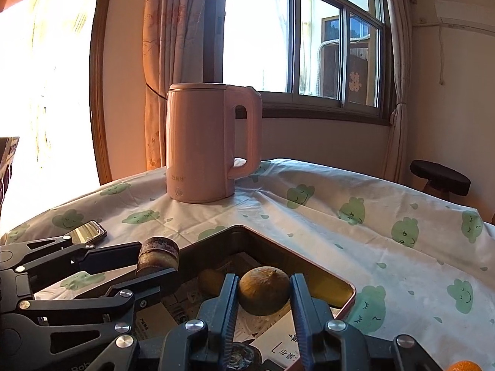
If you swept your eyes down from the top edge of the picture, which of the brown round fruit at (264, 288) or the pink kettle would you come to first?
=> the pink kettle
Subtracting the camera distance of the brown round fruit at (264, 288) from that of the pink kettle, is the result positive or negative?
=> positive
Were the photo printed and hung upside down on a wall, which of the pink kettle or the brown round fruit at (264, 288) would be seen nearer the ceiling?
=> the brown round fruit
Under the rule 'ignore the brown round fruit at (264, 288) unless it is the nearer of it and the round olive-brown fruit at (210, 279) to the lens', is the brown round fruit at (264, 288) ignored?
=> no
